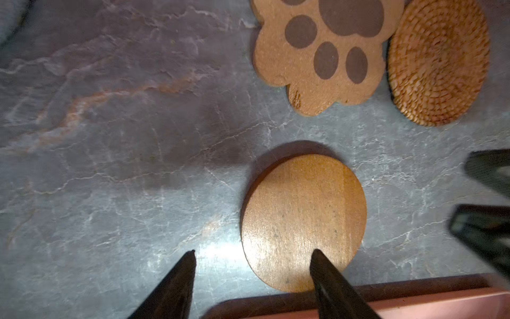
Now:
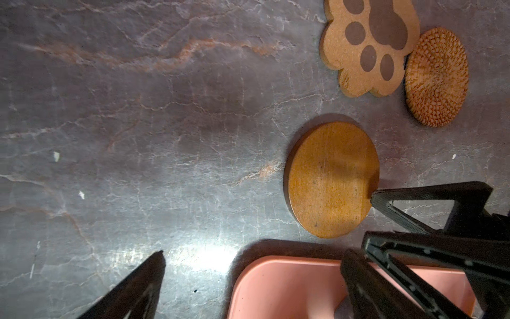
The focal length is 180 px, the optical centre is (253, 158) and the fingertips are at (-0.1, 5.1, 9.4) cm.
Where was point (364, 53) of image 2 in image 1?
[318, 56]
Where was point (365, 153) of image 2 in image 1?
[342, 185]
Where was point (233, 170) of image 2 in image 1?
[167, 236]
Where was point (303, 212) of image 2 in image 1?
[267, 271]
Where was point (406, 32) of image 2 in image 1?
[381, 7]
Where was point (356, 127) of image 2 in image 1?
[324, 157]
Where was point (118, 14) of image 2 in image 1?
out of view
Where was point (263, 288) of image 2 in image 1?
out of view
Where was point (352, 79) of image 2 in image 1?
[305, 95]
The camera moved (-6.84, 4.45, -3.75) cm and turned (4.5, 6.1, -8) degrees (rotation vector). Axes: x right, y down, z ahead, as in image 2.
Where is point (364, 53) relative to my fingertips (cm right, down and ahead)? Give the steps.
In image 1: (318, 56)
Lens distortion: small
Without the rotation = (318, 56) rotated by (-4.5, -6.1, 8) degrees = (307, 85)
Shift in x = 307 - 364 = -57 px
Pixels from centre = 307 - 253 = 54 px
Depth = (focal length * move right - pixels from centre * move ahead) / shift = (180 * (-6.84) - 54 * (-3.75)) / (-57) = (-1231.2 - (-202.5)) / (-57) = -1028.7 / (-57) = 18.0 cm
Right of the camera: about 11.1 cm
Down from the camera: about -9.7 cm
From the fingertips = (right, down, depth) - fingertips = (11.1, -9.7, 18.0) - (-0.1, 5.1, 9.4) = (11.2, -14.8, 8.6) cm
Between the fingers? no
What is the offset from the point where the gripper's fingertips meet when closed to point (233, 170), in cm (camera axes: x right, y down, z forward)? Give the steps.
In image 1: (167, 236)
Lens distortion: small
Without the rotation = (167, 236) rotated by (-4.5, -6.1, 8) degrees = (126, 243)
Shift in x = 126 - 233 = -107 px
Pixels from centre = 126 - 253 = -127 px
Depth = (focal length * move right - pixels from centre * move ahead) / shift = (180 * (-6.84) - (-127) * (-3.75)) / (-107) = (-1231.2 - 476.25) / (-107) = -1707.45 / (-107) = 16.0 cm
Right of the camera = (x - centre x) * depth / focal length = (233 - 253) * 16.0 / 180 = -1.8 cm
Down from the camera = (y - centre y) * depth / focal length = (170 - 158) * 16.0 / 180 = 1.1 cm
From the fingertips = (right, down, depth) - fingertips = (-1.8, 1.1, 16.0) - (-0.1, 5.1, 9.4) = (-1.7, -4.0, 6.6) cm
Between the fingers? no
